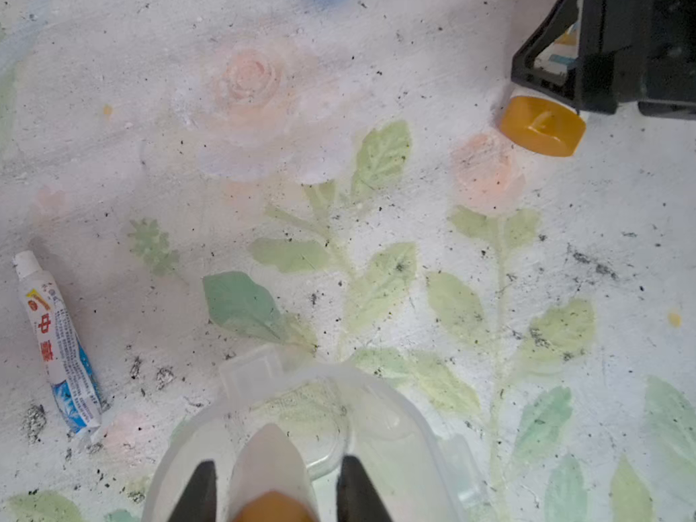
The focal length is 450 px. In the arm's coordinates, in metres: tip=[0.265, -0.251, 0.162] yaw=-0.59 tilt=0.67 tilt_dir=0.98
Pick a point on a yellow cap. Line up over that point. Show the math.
Yellow cap: pixel (545, 127)
Spot straight below the gripper: (282, 486)
Offset right in the picture ≈ 0.151 m
Offset up in the picture ≈ 0.136 m
Picture right, in the arm's axes = (cos(yaw), sin(yaw)) = (cos(-0.59), sin(-0.59)) = (0.831, -0.556)
Picture up, in the arm's axes = (-sin(yaw), cos(yaw)) = (0.556, 0.831)
Move = offset right × picture right + offset up × picture up = 0.151 × (0.831, -0.556) + 0.136 × (0.556, 0.831) = (0.201, 0.029) m
New position = tip + move = (0.265, -0.251) + (0.201, 0.029) = (0.466, -0.222) m
Length of the move = √(0.201² + 0.029²) = 0.203 m
Already lined up (within 0.02 m)? 0.203 ≥ 0.02, so no
